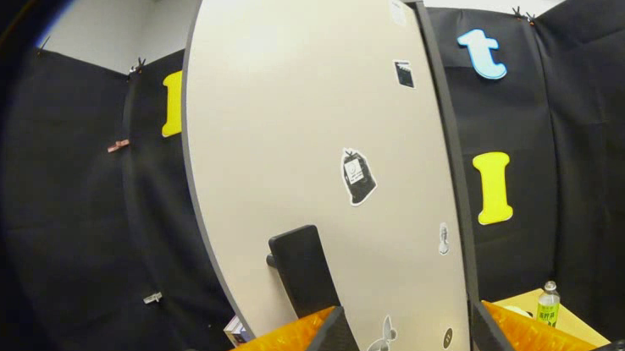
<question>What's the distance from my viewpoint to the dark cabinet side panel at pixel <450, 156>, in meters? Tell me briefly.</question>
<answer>0.372m.</answer>
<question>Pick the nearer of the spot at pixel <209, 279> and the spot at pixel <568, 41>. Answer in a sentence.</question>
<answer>Pretty sure it's the spot at pixel <568, 41>.</answer>
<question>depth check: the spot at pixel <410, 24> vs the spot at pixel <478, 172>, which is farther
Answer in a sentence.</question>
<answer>The spot at pixel <478, 172> is farther.</answer>
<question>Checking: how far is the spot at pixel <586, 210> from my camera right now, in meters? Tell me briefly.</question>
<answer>Looks like 0.612m.</answer>
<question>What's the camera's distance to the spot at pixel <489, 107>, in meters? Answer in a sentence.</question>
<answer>The depth is 0.824m.</answer>
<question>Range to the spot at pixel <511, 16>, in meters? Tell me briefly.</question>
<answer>Approximately 0.785m.</answer>
